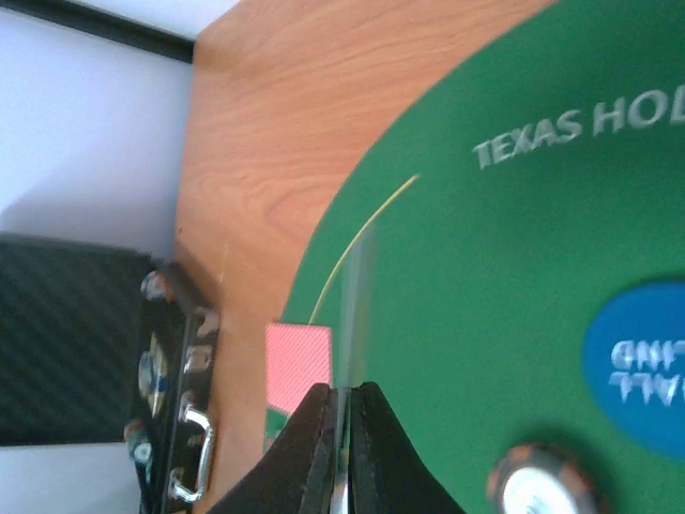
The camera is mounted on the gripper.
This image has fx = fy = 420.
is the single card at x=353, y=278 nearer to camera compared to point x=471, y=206 no
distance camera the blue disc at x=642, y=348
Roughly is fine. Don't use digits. twelve centimetres
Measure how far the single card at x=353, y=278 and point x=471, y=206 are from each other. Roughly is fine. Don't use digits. nine centimetres
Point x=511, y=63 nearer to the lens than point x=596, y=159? no
